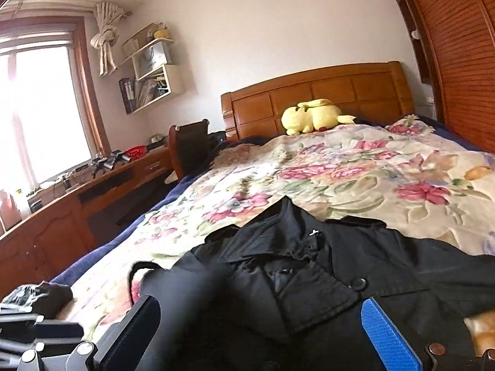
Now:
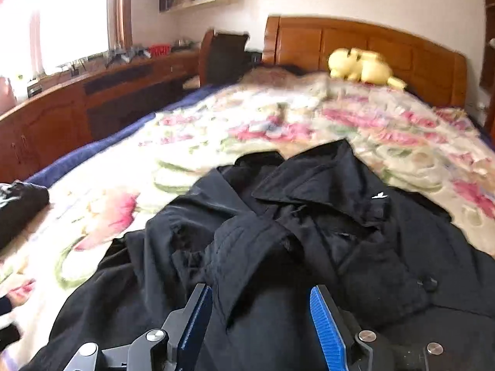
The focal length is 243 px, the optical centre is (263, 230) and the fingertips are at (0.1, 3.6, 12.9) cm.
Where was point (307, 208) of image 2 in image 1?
[256, 260]
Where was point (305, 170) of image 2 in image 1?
[254, 232]
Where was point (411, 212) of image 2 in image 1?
[341, 235]
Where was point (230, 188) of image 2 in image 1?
[197, 261]
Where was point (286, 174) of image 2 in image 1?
[241, 239]
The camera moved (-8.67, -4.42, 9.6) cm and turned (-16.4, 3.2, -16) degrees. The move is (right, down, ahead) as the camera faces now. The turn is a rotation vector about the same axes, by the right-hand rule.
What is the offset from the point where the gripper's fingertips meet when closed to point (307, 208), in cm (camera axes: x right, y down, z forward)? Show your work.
Match in image 1: (256, 260)
Lens distortion: small
With the camera's turn undone = (256, 260) rotated by (16.4, -3.2, 16) degrees = (244, 186)
Shift in x = 244 - 307 = -63 px
Pixels from centre = 244 - 263 = -19 px
Depth = (focal length · move right - pixels from centre · move ahead) / shift = (243 · (-8.67) - (-19) · 9.6) / (-63) = (-2106.81 - (-182.4)) / (-63) = -1924.41 / (-63) = 30.5 cm
Right of the camera = (x - centre x) · depth / focal length = (307 - 263) · 30.5 / 243 = 5.5 cm
Down from the camera = (y - centre y) · depth / focal length = (208 - 230) · 30.5 / 243 = -2.8 cm
From the fingertips = (right, down, depth) - fingertips = (5.5, -2.8, 30.5) - (0.1, 3.6, 12.9) = (5.4, -6.4, 17.6) cm
Would the fingertips close on that exact spot? no
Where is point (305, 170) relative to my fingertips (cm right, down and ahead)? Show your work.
Match in image 1: (254, 232)
Lens distortion: small
With the camera's turn undone = (254, 232) rotated by (16.4, -3.2, 16) degrees = (250, 157)
Shift in x = 250 - 305 = -55 px
Pixels from centre = 250 - 263 = -13 px
Depth = (focal length · move right - pixels from centre · move ahead) / shift = (243 · (-8.67) - (-13) · 9.6) / (-55) = (-2106.81 - (-124.8)) / (-55) = -1982.01 / (-55) = 36.0 cm
Right of the camera ≈ 6.5 cm
Down from the camera ≈ -9.2 cm
From the fingertips = (right, down, depth) - fingertips = (6.5, -9.2, 36.0) - (0.1, 3.6, 12.9) = (6.4, -12.8, 23.1) cm
Would the fingertips close on that exact spot? no
